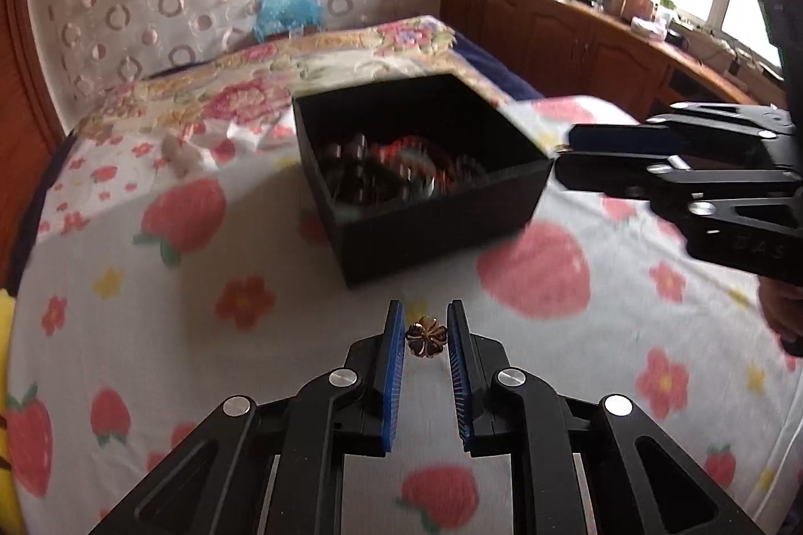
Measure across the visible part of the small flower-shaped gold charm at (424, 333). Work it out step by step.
Actual span ≈ 1.4 cm
Endpoints: (418, 320), (436, 354)
Span in the image = √((436 − 418)² + (354 − 320)²) = 38 px
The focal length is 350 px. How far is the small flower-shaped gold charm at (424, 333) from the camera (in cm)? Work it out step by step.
Depth = focal length × actual span / span in the image = 350 × 1.4 / 38 = 12.9 cm
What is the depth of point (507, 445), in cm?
6.6
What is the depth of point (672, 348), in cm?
17.3
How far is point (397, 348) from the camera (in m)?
0.093
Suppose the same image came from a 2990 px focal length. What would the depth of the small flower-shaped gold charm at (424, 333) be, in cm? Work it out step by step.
Depth = focal length × actual span / span in the image = 2990 × 1.4 / 38 = 110.2 cm
